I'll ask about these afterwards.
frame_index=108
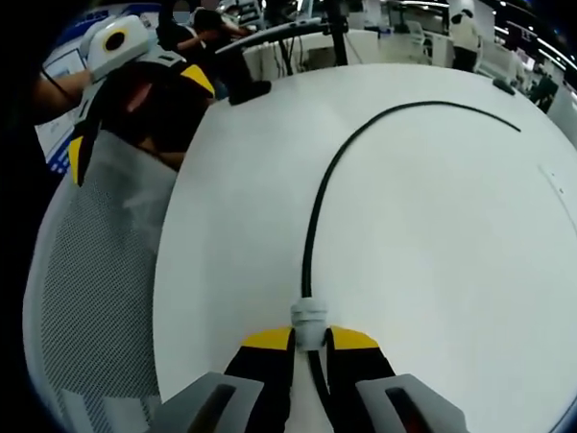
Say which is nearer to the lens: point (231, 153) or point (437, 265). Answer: Point (437, 265).
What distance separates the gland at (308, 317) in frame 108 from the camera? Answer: 10.5 cm.
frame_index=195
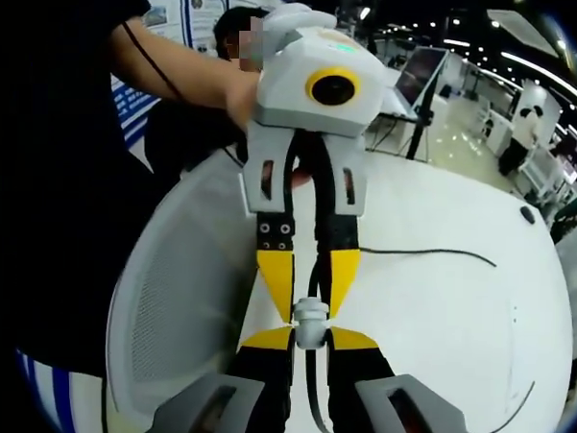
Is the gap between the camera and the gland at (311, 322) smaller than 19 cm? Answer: Yep.
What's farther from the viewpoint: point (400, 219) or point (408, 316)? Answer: Point (400, 219).
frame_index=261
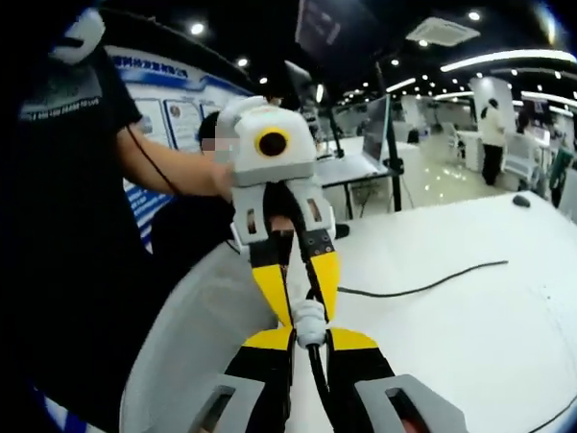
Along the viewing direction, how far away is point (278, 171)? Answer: 17.1 cm.
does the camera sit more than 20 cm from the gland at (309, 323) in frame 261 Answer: Nope.
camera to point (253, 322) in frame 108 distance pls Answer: 13.8 cm.
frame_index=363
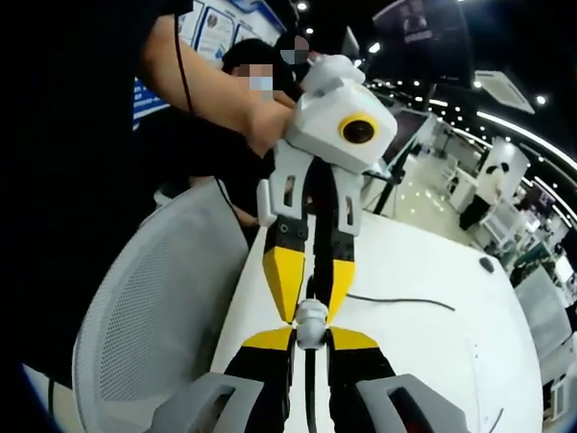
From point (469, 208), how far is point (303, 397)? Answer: 389.8 cm.
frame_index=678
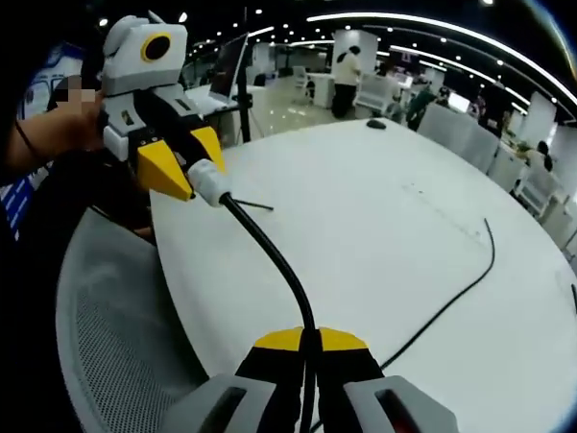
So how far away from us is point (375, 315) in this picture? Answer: 24.5 cm.
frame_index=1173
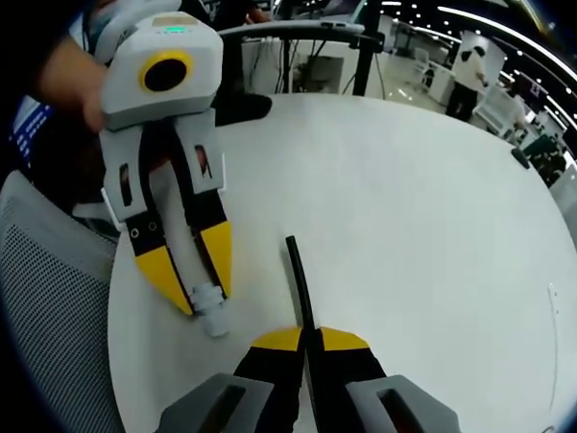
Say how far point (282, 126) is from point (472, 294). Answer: 29.5 cm.
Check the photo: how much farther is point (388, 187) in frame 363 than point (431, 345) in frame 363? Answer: 44.8 cm.
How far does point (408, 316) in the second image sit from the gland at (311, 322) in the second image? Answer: 26.6 cm.
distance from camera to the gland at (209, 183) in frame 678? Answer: 11.8 cm.
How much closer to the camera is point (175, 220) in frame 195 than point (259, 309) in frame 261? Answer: 10.2 cm.
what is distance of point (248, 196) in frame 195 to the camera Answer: 11.7 cm.
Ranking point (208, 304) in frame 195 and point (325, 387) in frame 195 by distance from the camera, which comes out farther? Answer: Point (208, 304) in frame 195.
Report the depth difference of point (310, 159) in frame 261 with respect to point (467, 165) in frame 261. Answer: -269.7 cm.
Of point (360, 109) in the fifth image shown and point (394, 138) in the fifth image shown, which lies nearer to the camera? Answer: Point (394, 138) in the fifth image shown.
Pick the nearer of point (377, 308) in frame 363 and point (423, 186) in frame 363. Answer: Point (377, 308) in frame 363.
